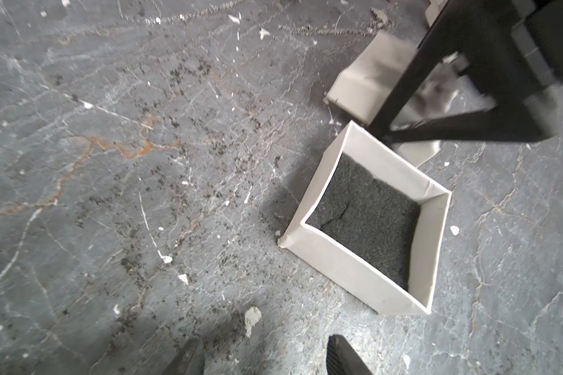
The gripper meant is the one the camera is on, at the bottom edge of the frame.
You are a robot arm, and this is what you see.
Prompt: Horizontally speaking, is the white box located at x=342, y=266 right of the tool tip?
a. No
b. Yes
Response: b

Prompt: What is the projected distance from the fingertips to the white box located at x=342, y=266 along the approach direction?
a. 2.1 cm
b. 3.6 cm
c. 0.7 cm
d. 1.2 cm
Response: b

Prompt: To have my jaws aim straight at the white box located at x=342, y=266, which way in my camera view: up or down?
a. up
b. down
Response: a

